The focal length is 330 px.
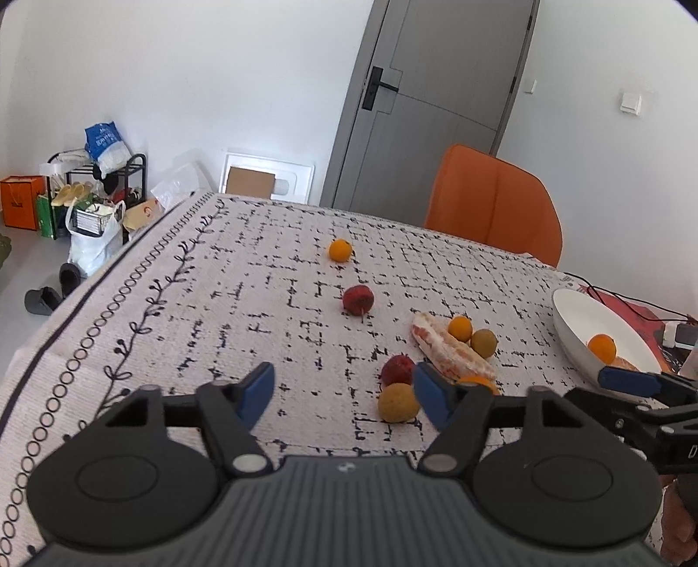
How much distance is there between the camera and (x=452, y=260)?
0.43 m

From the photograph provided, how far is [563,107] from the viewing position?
1045 millimetres

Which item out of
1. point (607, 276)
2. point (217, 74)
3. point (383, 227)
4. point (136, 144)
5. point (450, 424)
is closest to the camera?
point (450, 424)

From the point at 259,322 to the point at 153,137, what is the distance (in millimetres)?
1718

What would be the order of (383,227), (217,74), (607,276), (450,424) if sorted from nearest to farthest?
1. (450,424)
2. (383,227)
3. (607,276)
4. (217,74)

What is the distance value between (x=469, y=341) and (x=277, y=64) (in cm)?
158.1

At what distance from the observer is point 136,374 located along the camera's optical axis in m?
0.17

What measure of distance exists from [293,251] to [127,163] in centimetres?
148.0

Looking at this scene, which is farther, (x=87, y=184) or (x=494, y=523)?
(x=87, y=184)

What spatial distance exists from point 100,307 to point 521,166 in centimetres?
171.6

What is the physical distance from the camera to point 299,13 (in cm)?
112.3

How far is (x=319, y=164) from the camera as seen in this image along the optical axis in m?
1.58

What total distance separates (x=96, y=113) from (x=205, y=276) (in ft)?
6.14

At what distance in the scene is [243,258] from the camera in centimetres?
30.8

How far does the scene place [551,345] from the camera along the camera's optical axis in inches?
12.43

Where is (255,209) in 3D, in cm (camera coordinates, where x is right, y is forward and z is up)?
(-12.4, 42.1, 11.1)

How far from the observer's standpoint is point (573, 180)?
1.03 m

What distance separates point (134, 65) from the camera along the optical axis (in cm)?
111.5

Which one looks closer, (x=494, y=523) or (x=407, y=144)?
(x=494, y=523)

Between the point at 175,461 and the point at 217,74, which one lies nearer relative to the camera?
the point at 175,461

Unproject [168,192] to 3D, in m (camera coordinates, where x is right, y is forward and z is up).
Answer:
(-0.854, 1.335, 0.475)

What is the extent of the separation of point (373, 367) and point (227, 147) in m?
1.61

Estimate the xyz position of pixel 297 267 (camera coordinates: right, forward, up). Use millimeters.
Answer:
(-48, 316, 24)
